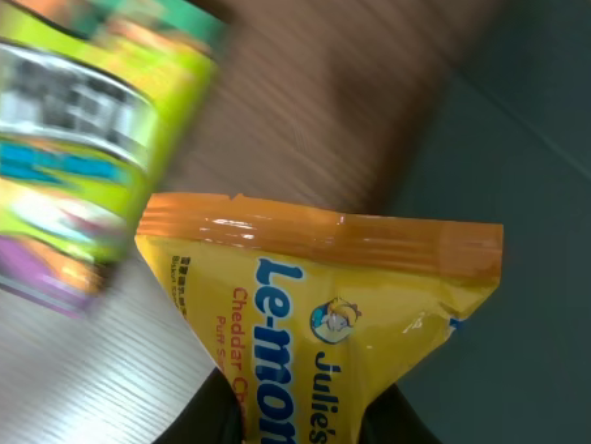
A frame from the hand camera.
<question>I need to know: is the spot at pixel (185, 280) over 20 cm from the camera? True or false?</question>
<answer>false</answer>
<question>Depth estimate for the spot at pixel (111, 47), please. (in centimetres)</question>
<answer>about 17.9 cm</answer>
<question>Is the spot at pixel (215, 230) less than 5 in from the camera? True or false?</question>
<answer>true</answer>
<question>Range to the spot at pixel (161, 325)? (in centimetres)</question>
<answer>about 22.5 cm</answer>
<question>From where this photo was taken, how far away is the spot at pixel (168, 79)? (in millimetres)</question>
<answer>about 184 mm</answer>
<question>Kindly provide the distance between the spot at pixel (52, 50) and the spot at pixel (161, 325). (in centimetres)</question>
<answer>about 13.9 cm</answer>
